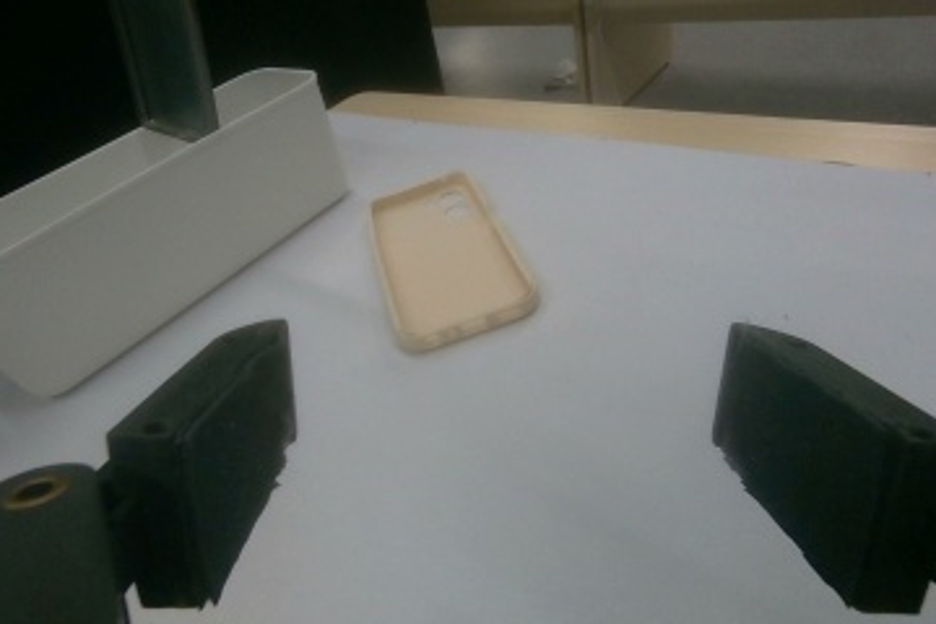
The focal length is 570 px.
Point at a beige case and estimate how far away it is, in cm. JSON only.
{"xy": [456, 276], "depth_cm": 34.6}
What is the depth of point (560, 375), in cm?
27.1
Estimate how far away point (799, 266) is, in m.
0.287
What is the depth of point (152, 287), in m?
0.361
